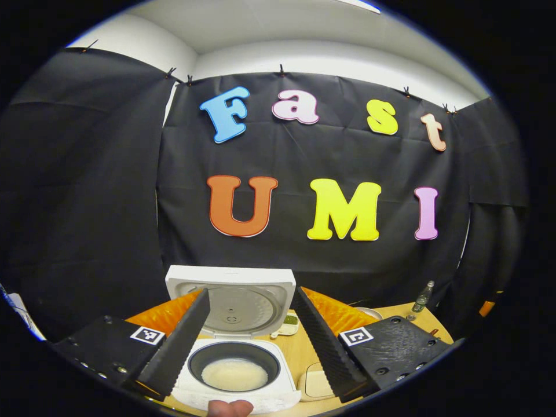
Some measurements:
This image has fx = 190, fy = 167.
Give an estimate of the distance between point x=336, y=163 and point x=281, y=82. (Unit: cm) 54.9 centimeters
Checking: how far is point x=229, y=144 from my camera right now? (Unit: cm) 76.8 centimeters
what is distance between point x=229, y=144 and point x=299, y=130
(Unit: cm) 32.3 centimeters
